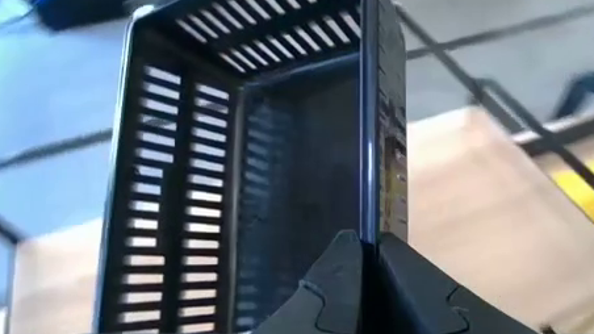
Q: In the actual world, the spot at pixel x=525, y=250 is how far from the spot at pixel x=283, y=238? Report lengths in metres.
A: The real-world distance between the spot at pixel x=525, y=250 and the spot at pixel x=283, y=238 is approximately 0.197 metres.
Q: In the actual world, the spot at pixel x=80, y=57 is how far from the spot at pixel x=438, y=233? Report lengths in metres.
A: The real-world distance between the spot at pixel x=80, y=57 and the spot at pixel x=438, y=233 is approximately 2.385 metres.
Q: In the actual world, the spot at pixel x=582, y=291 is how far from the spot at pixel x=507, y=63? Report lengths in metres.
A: The real-world distance between the spot at pixel x=582, y=291 and the spot at pixel x=507, y=63 is approximately 2.140 metres.
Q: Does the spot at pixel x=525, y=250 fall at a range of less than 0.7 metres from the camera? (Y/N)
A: Y
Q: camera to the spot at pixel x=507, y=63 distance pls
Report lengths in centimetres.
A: Measured from the camera, the spot at pixel x=507, y=63 is 211.1 centimetres away.
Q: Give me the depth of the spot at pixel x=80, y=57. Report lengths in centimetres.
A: Along the camera's viewing axis, the spot at pixel x=80, y=57 is 227.8 centimetres out.
